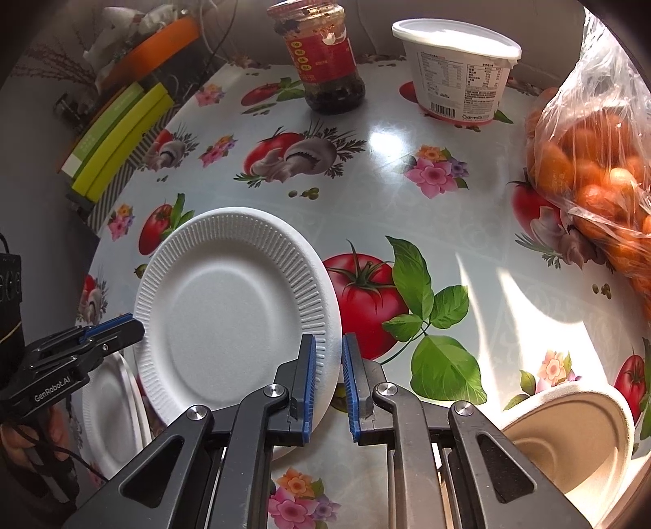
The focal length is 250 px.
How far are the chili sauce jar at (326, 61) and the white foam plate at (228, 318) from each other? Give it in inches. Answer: ~9.1 inches
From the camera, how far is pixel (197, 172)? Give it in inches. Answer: 10.0 inches, roughly.
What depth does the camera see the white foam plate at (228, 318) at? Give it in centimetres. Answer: 15.5 centimetres from the camera.
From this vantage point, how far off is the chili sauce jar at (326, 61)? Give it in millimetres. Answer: Estimated at 164 millimetres.
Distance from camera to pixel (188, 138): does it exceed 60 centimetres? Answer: no
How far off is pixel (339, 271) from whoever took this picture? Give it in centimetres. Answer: Looks like 15.7 centimetres.
